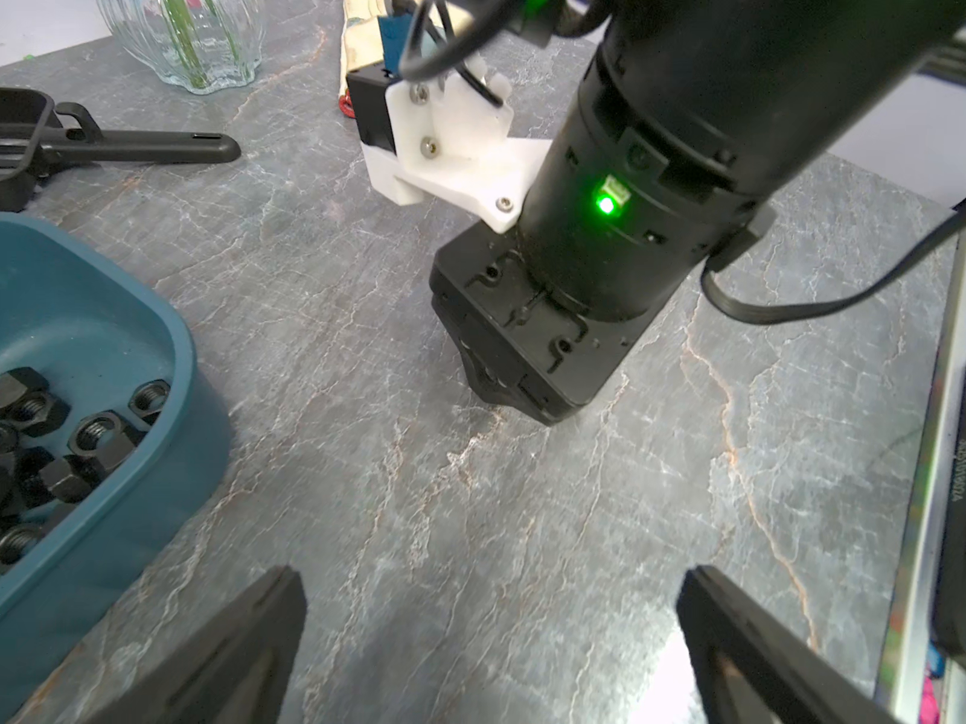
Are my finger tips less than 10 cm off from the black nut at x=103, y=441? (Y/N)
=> N
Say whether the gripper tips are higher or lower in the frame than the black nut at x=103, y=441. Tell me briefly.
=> The gripper tips are lower in the frame.
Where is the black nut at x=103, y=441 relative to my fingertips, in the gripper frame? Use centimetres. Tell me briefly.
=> Move 17.8 cm left, 3.1 cm down and 9.0 cm forward.
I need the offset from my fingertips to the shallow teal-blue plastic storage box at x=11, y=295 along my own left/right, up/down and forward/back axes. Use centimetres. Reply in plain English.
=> 23.2 cm left, 2.3 cm up and 12.8 cm forward in the gripper frame.
